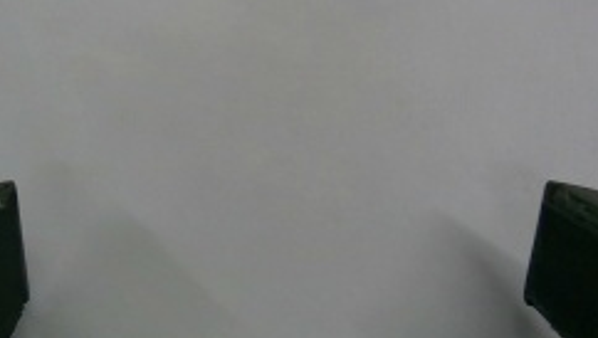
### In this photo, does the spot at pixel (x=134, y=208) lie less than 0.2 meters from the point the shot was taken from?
Yep

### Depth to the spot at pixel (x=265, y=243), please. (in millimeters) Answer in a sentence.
The spot at pixel (x=265, y=243) sits 107 millimeters from the camera.

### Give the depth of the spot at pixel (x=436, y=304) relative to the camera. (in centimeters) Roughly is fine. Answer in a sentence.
Relative to the camera, the spot at pixel (x=436, y=304) sits at a depth of 11 centimeters.

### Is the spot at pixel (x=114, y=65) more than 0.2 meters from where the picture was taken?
Nope

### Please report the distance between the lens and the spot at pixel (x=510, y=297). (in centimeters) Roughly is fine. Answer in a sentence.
The distance from the camera to the spot at pixel (x=510, y=297) is 11 centimeters.

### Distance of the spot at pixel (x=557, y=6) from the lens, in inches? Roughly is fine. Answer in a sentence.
The spot at pixel (x=557, y=6) lies at roughly 6 inches from the camera.

